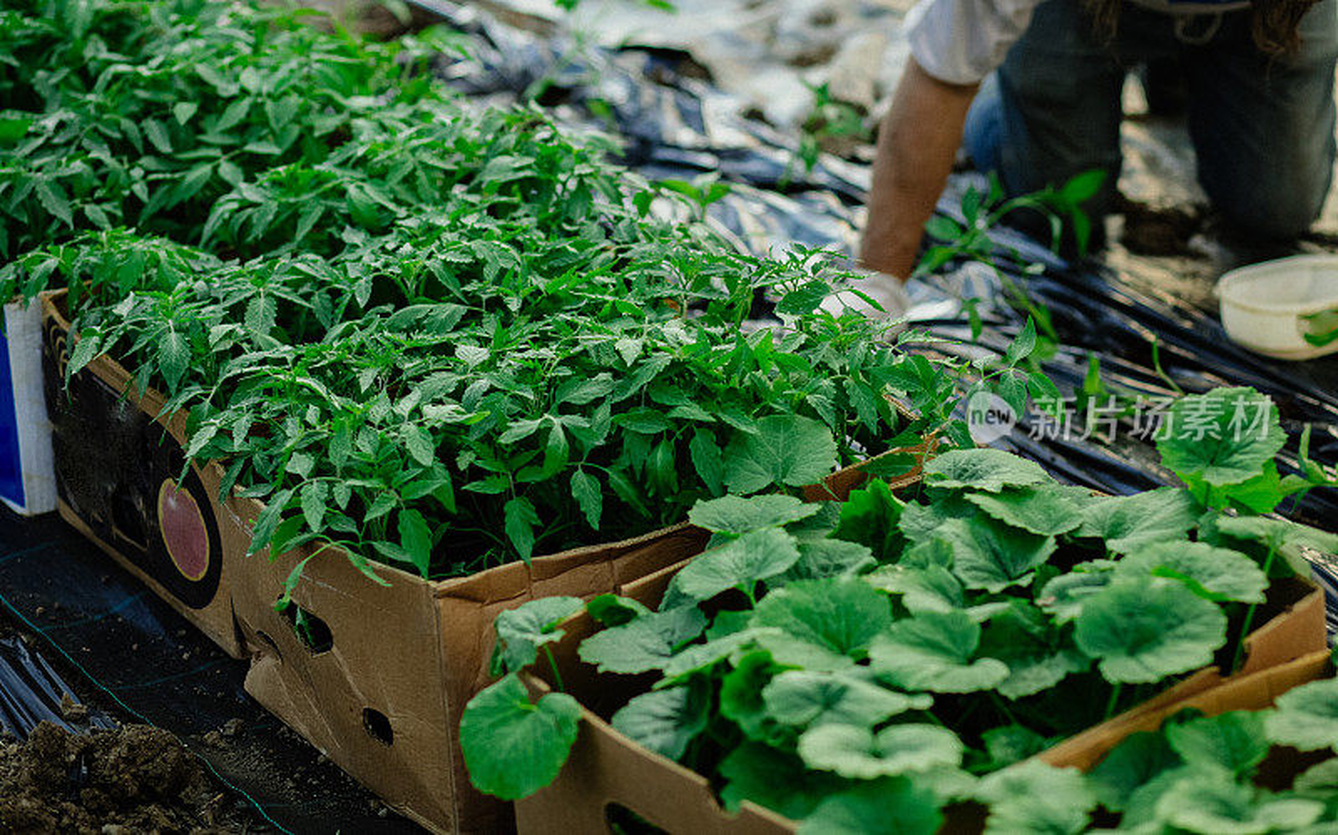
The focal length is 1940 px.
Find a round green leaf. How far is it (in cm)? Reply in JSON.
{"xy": [878, 750], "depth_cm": 125.7}
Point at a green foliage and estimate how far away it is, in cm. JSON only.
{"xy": [517, 738], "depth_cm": 134.6}
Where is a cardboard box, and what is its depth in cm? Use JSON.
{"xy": [1260, 660], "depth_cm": 140.2}
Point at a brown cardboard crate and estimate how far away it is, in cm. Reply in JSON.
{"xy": [139, 486], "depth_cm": 185.9}
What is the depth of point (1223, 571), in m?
1.369
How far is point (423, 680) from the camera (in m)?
1.535
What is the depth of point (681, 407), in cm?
155.5
